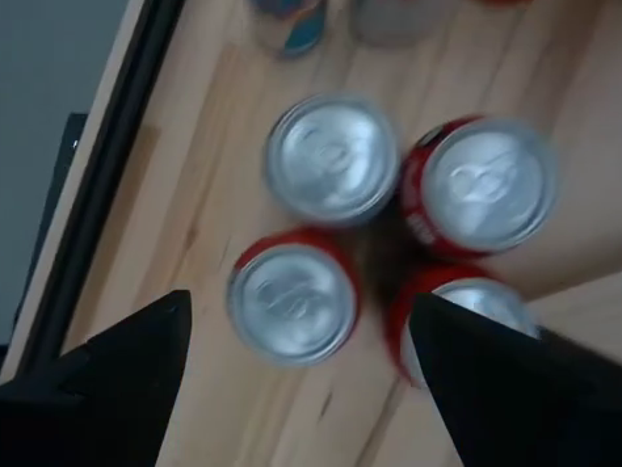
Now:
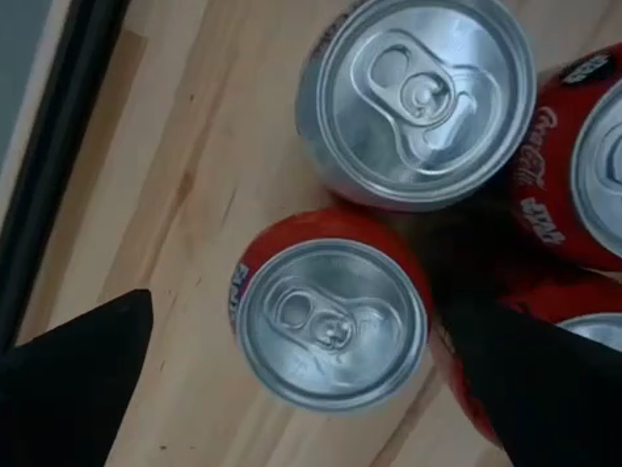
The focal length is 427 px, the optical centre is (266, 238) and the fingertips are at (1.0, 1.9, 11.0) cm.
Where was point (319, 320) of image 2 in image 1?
[285, 301]
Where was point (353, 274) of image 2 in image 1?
[304, 269]
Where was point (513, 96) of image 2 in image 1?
[385, 152]
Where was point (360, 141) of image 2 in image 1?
[301, 184]
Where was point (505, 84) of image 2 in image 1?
[381, 145]
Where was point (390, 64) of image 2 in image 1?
[311, 140]
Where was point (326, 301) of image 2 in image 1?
[288, 287]
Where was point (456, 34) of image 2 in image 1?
[347, 121]
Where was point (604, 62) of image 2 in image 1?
[438, 131]
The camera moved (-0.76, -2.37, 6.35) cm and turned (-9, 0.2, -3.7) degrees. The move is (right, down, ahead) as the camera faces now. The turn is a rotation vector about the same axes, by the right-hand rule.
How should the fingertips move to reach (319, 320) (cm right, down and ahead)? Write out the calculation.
Same point in image 1: (285, 301)
Lens distortion: small
Corrected for the turn = (285, 301) rotated by (9, -0.2, 3.7) degrees = (281, 235)
Parallax in y = 235 - 320 = -85 px
Pixels from centre = 235 - 238 = -3 px
Depth = (focal length * move down - pixels from centre * move ahead) / parallax = (427 * (-2.37) - (-3) * 6.35) / (-85) = (-1011.99 - (-19.05)) / (-85) = -992.94 / (-85) = 11.7 cm
Right of the camera = (x - centre x) * depth / focal length = (319 - 266) * 11.7 / 427 = 1.5 cm
Down from the camera = (y - centre y) * depth / focal length = (320 - 238) * 11.7 / 427 = 2.2 cm
From the fingertips = (right, down, depth) - fingertips = (1.5, 2.2, 11.7) - (1.0, 1.9, 11.0) = (0.5, 0.3, 0.7) cm
Between the fingers? maybe
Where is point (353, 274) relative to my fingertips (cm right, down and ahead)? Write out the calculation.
Same point in image 1: (304, 269)
Lens distortion: small
Corrected for the turn = (304, 269) rotated by (9, -0.2, 3.7) degrees = (303, 204)
Parallax in y = 204 - 274 = -70 px
Pixels from centre = 204 - 238 = -34 px
Depth = (focal length * move down - pixels from centre * move ahead) / parallax = (427 * (-2.37) - (-34) * 6.35) / (-70) = (-1011.99 - (-215.9)) / (-70) = -796.09 / (-70) = 11.4 cm
Right of the camera = (x - centre x) * depth / focal length = (353 - 266) * 11.4 / 427 = 2.3 cm
Down from the camera = (y - centre y) * depth / focal length = (274 - 238) * 11.4 / 427 = 1.0 cm
From the fingertips = (right, down, depth) - fingertips = (2.3, 1.0, 11.4) - (1.0, 1.9, 11.0) = (1.3, -0.9, 0.4) cm
Between the fingers? maybe
